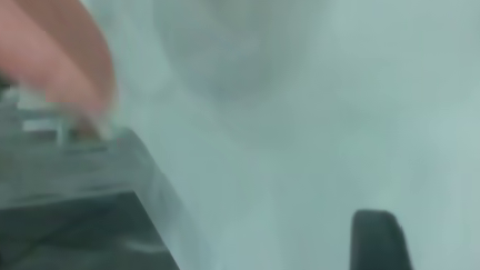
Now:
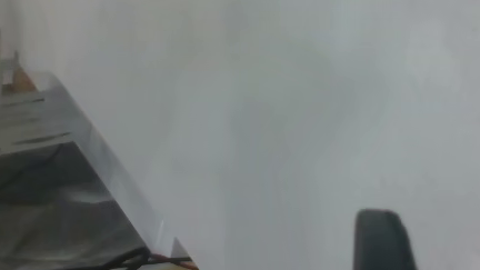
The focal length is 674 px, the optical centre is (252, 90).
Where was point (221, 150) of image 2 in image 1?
[300, 217]
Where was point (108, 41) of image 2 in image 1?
[191, 102]
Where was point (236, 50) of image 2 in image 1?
[320, 121]
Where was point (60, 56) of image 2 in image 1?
[142, 112]
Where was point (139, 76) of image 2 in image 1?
[220, 138]
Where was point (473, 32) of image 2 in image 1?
out of view
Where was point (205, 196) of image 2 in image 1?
[280, 261]
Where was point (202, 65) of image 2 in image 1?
[285, 132]
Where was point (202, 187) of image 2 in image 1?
[278, 252]
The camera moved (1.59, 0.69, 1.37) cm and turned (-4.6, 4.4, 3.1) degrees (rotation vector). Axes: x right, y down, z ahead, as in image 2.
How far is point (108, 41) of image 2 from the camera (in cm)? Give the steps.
Match in image 1: (191, 102)
Lens distortion: small
Corrected for the turn = (191, 102) rotated by (4.6, -4.4, -3.1) degrees = (137, 52)
Disparity in x = 137 - 108 = 29 px
Pixels from centre = 137 - 252 = -115 px
Depth = (focal length × move right - pixels from centre × move ahead) / disparity = (674 × 1.59 - (-115) × 1.37) / 29 = (1071.66 - (-157.55)) / 29 = 1229.21 / 29 = 42.4 cm
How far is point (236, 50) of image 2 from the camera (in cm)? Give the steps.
Match in image 1: (320, 121)
Lens distortion: small
Corrected for the turn = (320, 121) rotated by (4.6, -4.4, -3.1) degrees = (268, 65)
Disparity in x = 268 - 236 = 32 px
Pixels from centre = 268 - 252 = 16 px
Depth = (focal length × move right - pixels from centre × move ahead) / disparity = (674 × 1.59 - 16 × 1.37) / 32 = (1071.66 - 21.92) / 32 = 1049.74 / 32 = 32.8 cm
